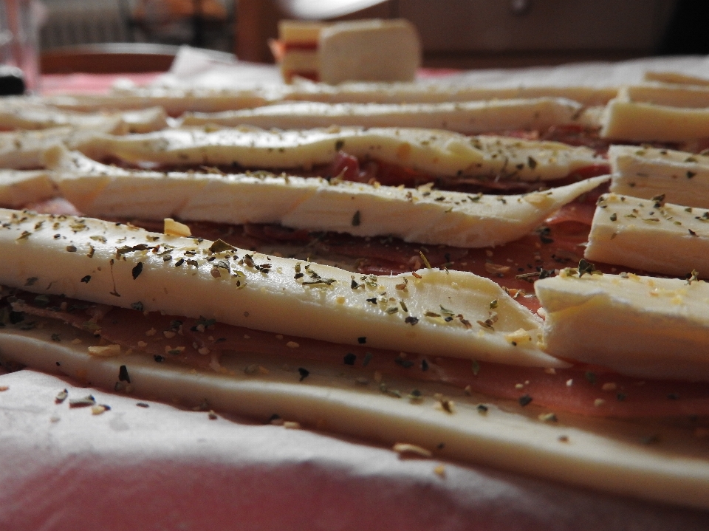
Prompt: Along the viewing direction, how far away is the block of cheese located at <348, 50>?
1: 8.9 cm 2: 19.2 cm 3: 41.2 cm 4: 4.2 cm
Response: 3

